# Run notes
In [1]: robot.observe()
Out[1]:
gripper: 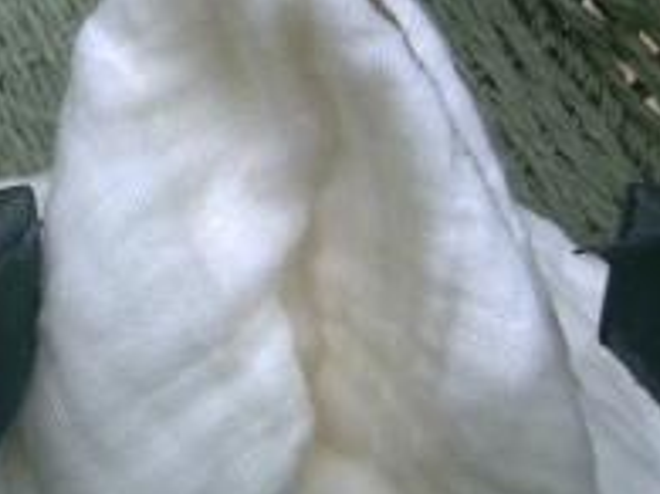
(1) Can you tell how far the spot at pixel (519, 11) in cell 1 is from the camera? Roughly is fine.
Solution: About 17 centimeters.
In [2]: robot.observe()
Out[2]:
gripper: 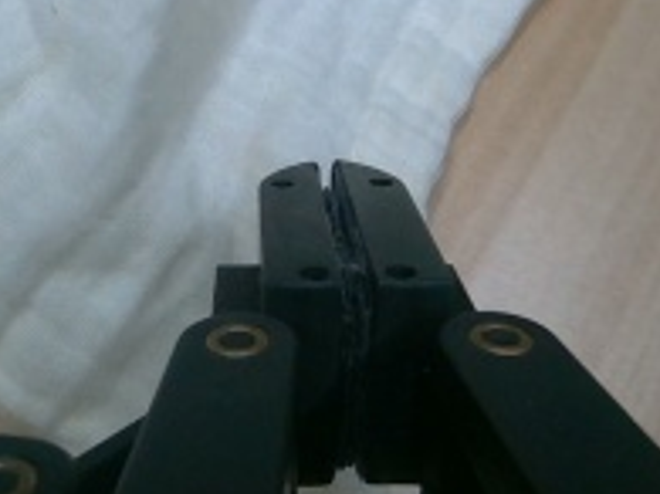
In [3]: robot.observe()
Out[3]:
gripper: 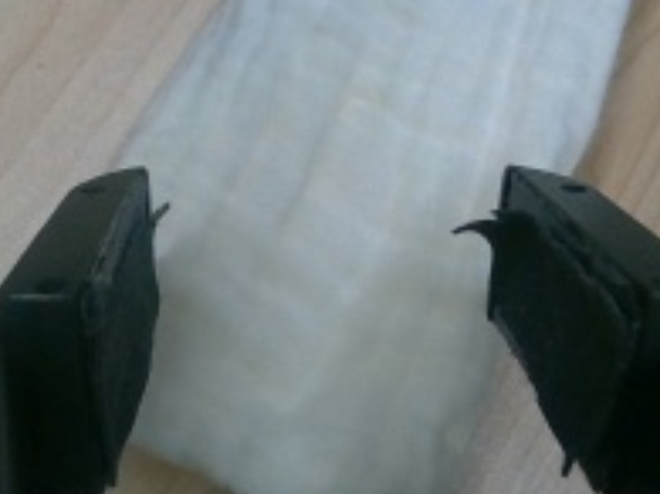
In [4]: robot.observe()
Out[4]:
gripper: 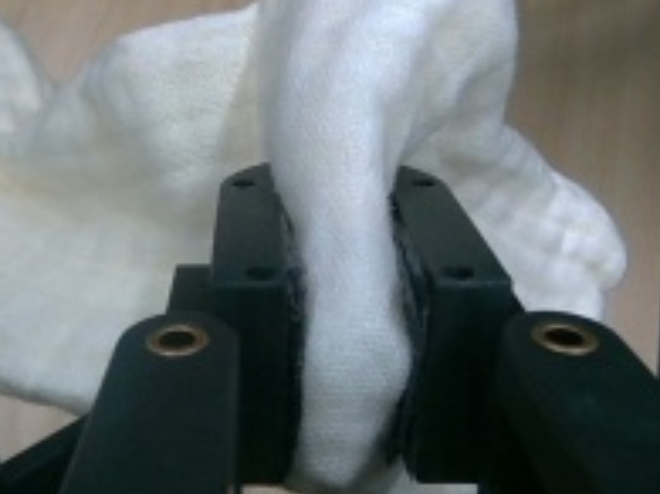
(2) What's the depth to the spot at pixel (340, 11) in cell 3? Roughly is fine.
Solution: About 15 centimeters.
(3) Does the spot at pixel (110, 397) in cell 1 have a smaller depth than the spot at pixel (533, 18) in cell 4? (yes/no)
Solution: Yes.
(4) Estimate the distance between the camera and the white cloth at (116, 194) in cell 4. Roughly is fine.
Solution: About 13 centimeters.
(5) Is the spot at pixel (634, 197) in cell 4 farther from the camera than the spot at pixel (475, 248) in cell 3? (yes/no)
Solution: Yes.
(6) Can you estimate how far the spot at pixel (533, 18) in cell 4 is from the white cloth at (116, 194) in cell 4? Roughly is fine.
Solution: About 33 centimeters.
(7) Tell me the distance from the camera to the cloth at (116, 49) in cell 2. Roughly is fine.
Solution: About 12 centimeters.
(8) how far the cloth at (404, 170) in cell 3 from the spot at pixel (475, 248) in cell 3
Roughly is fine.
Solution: About 2 centimeters.
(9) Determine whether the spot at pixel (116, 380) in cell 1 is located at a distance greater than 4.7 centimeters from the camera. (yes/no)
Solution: Yes.
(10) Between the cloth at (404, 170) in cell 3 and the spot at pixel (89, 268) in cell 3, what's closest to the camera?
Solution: The spot at pixel (89, 268) in cell 3.
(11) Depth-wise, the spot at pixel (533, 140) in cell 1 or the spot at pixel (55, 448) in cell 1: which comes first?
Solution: The spot at pixel (55, 448) in cell 1.
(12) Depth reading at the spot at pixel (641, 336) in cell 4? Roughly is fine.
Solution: About 33 centimeters.
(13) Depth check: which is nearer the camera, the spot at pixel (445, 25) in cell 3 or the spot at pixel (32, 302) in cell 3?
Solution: The spot at pixel (32, 302) in cell 3.
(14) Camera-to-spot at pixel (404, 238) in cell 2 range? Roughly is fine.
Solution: About 9 centimeters.
